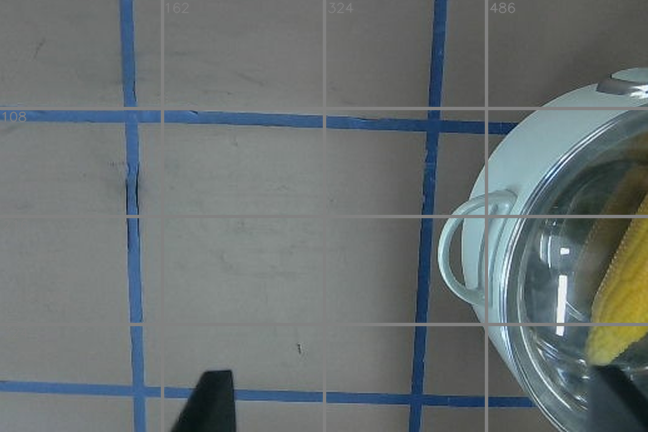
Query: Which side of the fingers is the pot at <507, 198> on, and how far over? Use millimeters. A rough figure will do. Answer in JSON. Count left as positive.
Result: {"left_mm": -75}
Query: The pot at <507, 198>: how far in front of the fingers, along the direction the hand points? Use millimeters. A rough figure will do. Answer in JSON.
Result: {"estimate_mm": 191}
